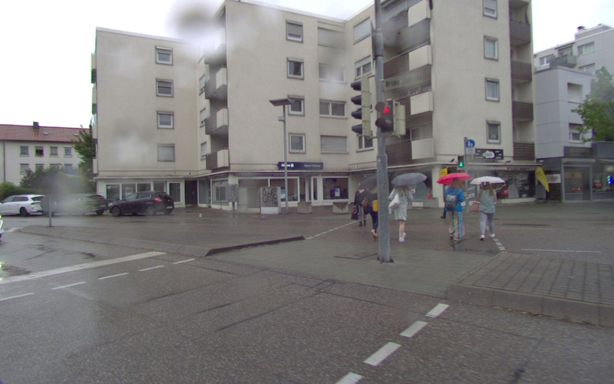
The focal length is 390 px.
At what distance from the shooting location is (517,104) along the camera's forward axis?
27465mm

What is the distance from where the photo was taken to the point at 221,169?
90.7ft

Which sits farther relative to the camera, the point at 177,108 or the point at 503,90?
the point at 177,108

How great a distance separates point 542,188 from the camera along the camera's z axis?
92.0 ft

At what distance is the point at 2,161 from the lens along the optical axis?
54.1m

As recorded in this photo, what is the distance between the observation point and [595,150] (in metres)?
29.0

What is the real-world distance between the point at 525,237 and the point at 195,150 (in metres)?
28.6

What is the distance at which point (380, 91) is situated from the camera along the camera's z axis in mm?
7021

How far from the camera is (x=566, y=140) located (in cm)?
2748

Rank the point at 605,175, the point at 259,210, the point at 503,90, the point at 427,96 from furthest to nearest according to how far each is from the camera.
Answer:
1. the point at 605,175
2. the point at 503,90
3. the point at 427,96
4. the point at 259,210

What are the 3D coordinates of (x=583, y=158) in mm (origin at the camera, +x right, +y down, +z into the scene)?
(19642, -2346, 28631)

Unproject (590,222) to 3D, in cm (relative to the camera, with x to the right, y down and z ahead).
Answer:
(1027, 108, 1467)

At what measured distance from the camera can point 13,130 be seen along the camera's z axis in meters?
57.8

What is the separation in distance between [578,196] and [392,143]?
13444mm

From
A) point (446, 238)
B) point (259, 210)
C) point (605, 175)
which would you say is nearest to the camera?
point (446, 238)

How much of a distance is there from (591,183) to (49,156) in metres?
66.7

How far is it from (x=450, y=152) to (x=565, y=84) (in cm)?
1095

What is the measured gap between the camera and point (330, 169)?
99.5ft

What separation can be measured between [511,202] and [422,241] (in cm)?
1961

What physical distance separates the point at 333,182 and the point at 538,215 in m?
17.0

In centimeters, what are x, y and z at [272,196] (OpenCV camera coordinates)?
(-193, 22, 2147)

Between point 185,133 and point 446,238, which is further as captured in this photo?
point 185,133

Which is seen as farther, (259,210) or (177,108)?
(177,108)
